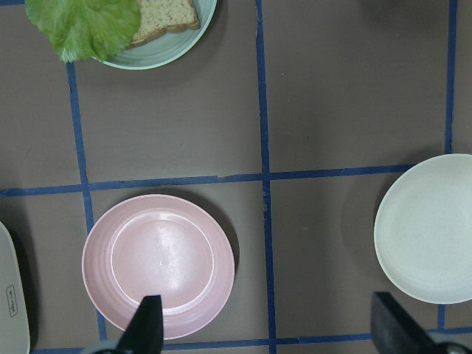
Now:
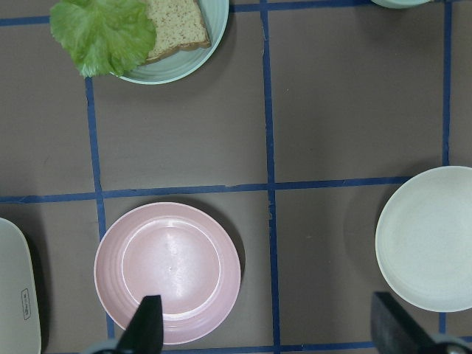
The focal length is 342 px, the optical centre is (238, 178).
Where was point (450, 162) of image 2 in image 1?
[452, 150]
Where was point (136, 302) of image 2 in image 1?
[128, 297]
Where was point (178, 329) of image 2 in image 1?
[171, 323]
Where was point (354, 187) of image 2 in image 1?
[352, 177]
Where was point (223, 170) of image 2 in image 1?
[215, 160]
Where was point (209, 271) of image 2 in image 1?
[202, 264]
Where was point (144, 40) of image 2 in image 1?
[128, 21]
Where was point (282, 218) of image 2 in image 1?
[277, 209]
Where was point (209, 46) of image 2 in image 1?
[199, 27]
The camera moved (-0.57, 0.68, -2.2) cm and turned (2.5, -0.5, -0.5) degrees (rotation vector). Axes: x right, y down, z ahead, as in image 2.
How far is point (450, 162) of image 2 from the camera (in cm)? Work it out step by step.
In image 1: (452, 150)
Lens distortion: small
Without the rotation = (452, 150) rotated by (-2.5, 0.5, 0.5) degrees = (456, 167)
Disparity in x = 456 - 450 = 6 px, too small to triangulate
Depth ~ 47.7 cm
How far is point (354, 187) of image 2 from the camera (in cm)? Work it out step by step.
In image 1: (352, 177)
Lens distortion: small
Without the rotation = (352, 177) rotated by (-2.5, 0.5, 0.5) degrees = (355, 193)
Disparity in y = 193 - 187 = 6 px, too small to triangulate
Depth ~ 48.2 cm
